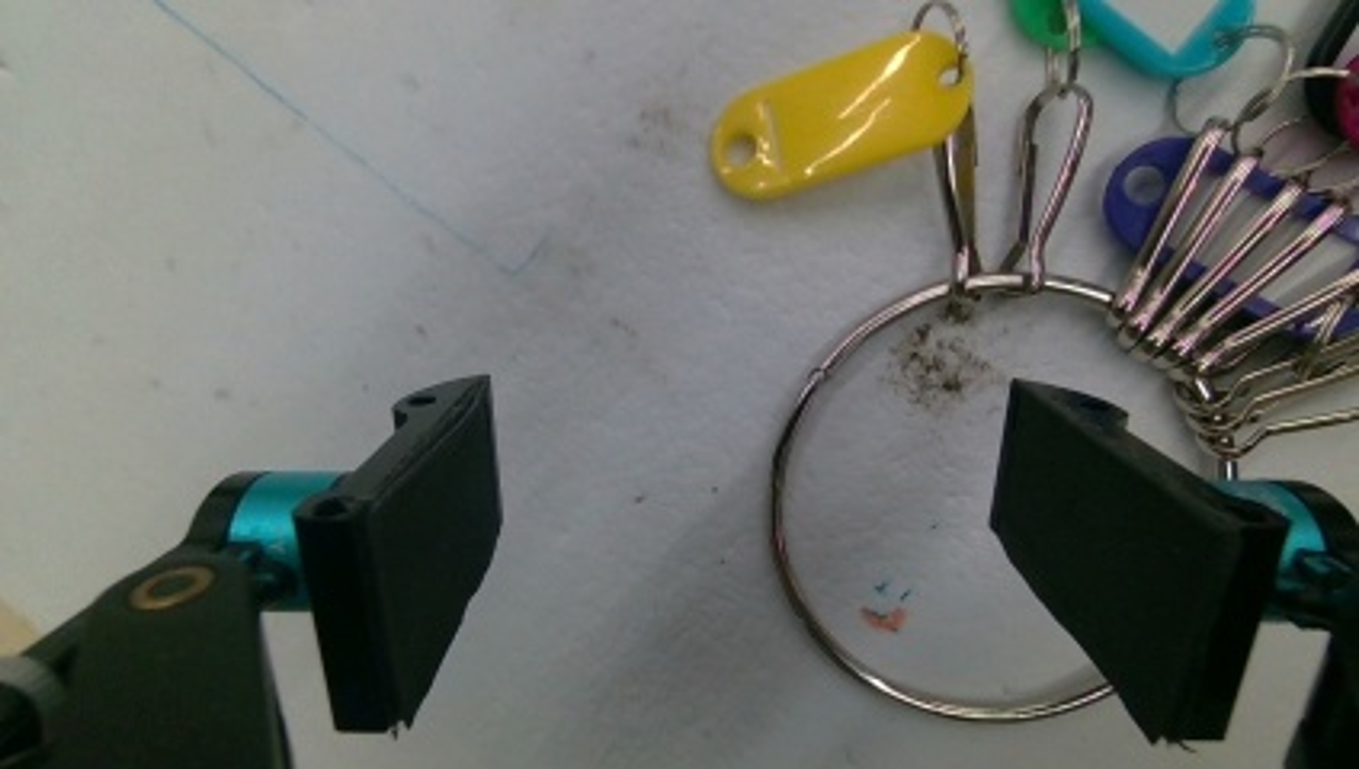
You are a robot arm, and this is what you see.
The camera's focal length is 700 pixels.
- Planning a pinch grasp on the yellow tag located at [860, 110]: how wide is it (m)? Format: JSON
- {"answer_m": 0.021}
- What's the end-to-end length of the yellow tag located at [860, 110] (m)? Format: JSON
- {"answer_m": 0.048}
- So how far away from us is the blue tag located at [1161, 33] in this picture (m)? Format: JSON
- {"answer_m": 0.127}
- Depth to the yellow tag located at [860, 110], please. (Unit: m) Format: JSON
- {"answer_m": 0.127}
